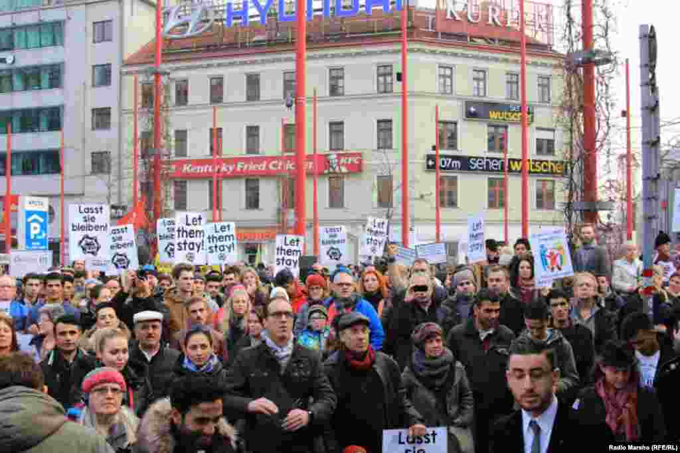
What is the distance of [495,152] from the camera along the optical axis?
172 feet

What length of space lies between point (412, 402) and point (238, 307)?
323 centimetres

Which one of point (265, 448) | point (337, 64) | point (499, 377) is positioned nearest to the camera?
point (265, 448)

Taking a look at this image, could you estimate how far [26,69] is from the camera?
61625 mm

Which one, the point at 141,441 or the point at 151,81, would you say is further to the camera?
the point at 151,81

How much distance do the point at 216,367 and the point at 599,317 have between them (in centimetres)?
374

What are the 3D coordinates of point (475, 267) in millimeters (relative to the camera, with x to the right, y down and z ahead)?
(2051, 622, 13688)

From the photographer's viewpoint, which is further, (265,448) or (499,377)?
(499,377)

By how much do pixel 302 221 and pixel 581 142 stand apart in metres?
7.39

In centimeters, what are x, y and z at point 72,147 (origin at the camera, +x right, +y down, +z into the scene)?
(-1746, -516, 5922)

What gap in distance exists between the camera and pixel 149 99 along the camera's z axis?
35.6 m

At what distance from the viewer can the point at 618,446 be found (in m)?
4.06

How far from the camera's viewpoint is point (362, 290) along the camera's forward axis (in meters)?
11.0

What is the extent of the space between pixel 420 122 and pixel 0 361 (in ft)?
156

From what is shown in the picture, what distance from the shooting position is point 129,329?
343 inches

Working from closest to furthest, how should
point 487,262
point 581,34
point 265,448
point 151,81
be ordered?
point 265,448
point 581,34
point 487,262
point 151,81

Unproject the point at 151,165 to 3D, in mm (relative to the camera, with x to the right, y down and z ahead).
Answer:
(-5832, -1892, 28078)

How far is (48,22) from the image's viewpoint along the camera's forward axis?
60.7 metres

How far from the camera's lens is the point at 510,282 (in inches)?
413

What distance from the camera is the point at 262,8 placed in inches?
2120

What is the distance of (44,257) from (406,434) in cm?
1190

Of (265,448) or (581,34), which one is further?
(581,34)

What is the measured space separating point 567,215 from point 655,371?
22.8 feet
